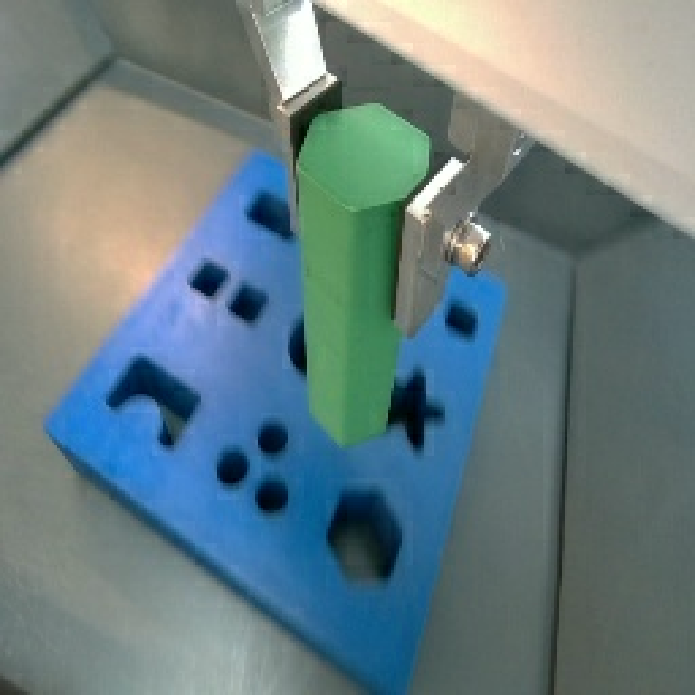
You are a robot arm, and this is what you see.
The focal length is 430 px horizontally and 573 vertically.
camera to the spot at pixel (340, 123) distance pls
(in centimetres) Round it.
12 cm.

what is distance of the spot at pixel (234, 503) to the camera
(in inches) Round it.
9 in.

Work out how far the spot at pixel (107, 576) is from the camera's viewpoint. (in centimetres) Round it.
26 cm.

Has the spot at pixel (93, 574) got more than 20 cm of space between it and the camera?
Yes.

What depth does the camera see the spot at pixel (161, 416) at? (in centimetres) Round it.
26 cm.

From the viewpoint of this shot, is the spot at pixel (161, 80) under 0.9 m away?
Yes.

